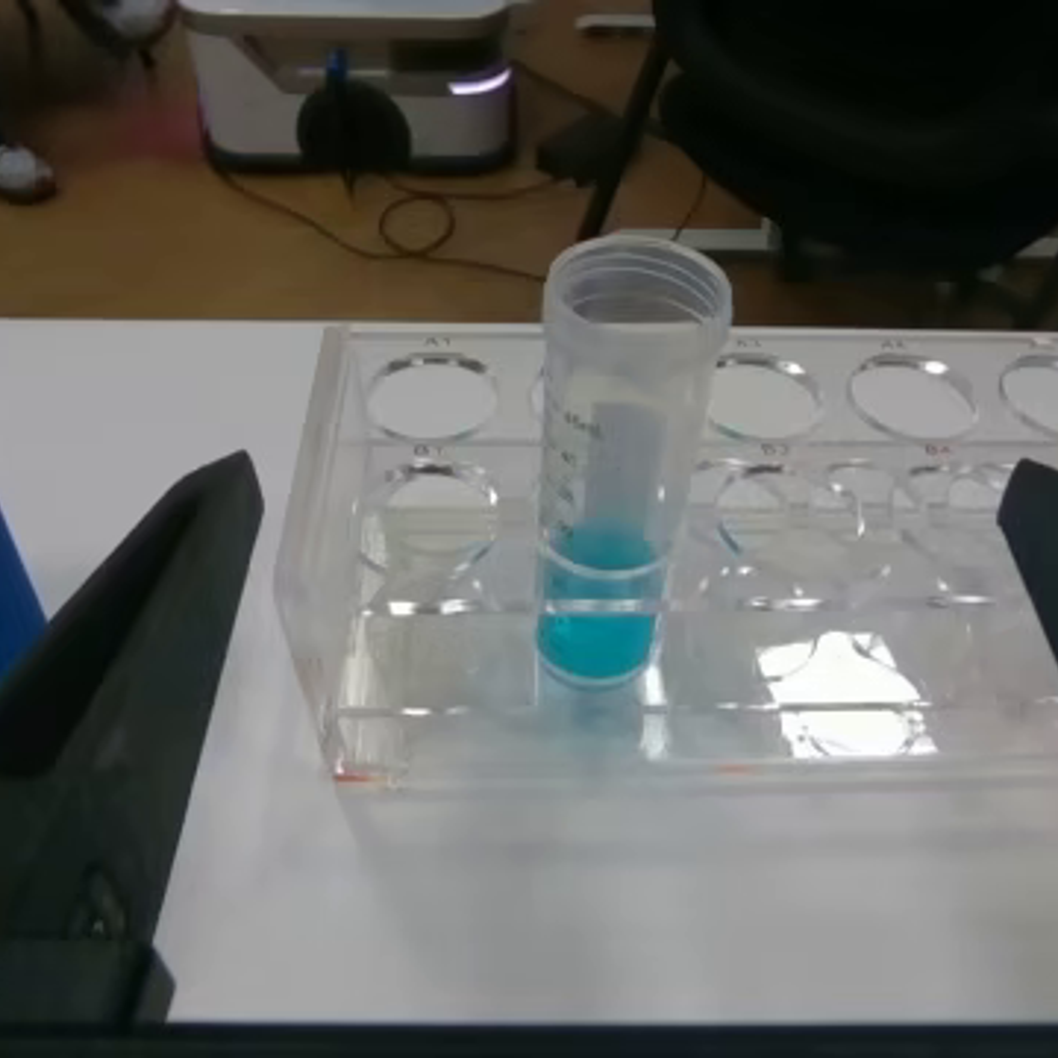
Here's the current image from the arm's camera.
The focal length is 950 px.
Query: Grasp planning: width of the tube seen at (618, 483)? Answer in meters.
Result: Approx. 0.027m
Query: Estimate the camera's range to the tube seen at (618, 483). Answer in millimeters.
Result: Approx. 166mm
